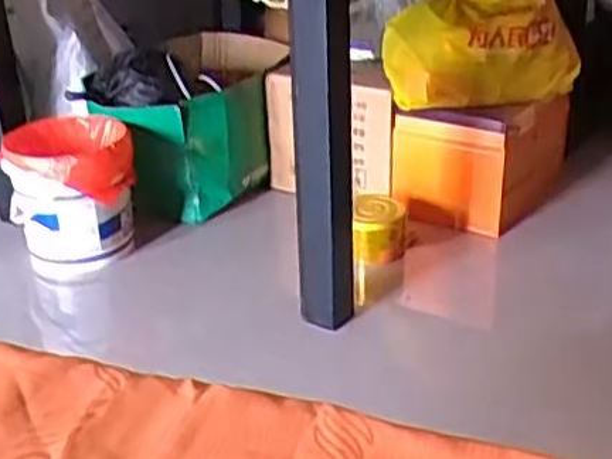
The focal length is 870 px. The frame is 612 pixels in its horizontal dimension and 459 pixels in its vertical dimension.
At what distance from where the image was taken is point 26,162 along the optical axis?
5.359 ft

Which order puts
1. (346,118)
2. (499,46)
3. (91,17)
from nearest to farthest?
(346,118) < (499,46) < (91,17)

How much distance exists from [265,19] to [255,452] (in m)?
1.673

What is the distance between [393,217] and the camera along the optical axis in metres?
1.771

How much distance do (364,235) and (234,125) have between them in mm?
396

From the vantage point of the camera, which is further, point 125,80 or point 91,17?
point 91,17

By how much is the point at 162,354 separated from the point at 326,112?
2.617 ft

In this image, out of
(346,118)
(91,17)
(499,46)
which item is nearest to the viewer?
(346,118)

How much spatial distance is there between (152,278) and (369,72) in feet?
2.081

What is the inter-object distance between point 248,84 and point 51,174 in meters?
0.479

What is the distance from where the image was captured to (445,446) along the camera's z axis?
0.538 meters

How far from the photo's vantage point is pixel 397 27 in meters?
1.829

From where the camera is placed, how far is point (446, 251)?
181.3cm

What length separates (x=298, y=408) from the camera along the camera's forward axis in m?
0.570

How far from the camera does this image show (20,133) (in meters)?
1.808

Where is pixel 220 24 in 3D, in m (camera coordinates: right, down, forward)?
(-0.223, -0.533, 2.252)

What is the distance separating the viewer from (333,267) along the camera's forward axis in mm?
1522

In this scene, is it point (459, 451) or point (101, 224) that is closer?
point (459, 451)

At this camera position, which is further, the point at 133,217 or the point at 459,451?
the point at 133,217

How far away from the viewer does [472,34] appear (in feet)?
5.586

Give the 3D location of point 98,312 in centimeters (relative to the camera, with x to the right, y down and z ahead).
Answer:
(-43.7, 17.5, 181.2)

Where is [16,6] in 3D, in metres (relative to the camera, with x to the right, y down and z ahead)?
(-0.649, -0.500, 1.920)

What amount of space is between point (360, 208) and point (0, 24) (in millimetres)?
830
